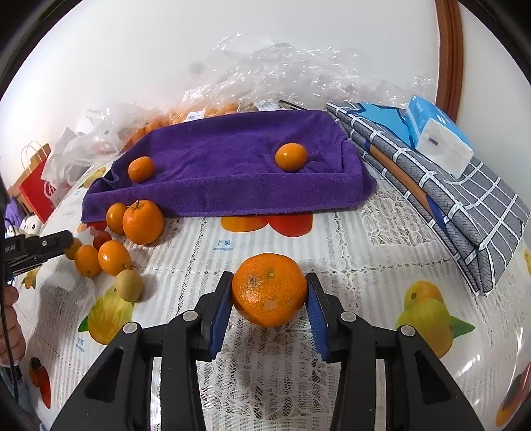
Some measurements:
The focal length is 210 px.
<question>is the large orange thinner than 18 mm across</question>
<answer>no</answer>
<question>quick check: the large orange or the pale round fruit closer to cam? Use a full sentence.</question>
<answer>Between the large orange and the pale round fruit, the one closer to the camera is the large orange.</answer>
